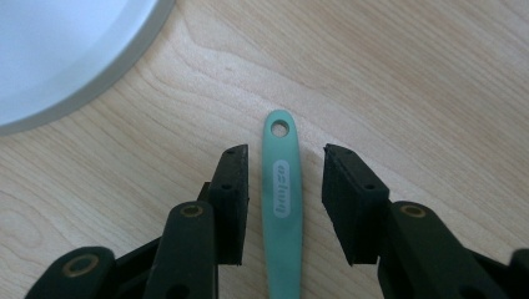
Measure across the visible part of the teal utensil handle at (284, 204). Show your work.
Actual size ~ 1.8 cm
Opposite edges: (261, 204), (302, 204)
Apparent size = 302 - 261 = 41 px
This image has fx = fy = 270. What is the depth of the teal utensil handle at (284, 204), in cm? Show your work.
Depth = focal length * actual size / apparent size = 270 * 1.8 / 41 = 11.9 cm
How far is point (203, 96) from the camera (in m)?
0.128
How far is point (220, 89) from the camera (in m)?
0.128
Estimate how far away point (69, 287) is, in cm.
4.9
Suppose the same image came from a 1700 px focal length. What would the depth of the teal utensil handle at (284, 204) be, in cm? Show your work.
Depth = focal length * actual size / apparent size = 1700 * 1.8 / 41 = 74.6 cm
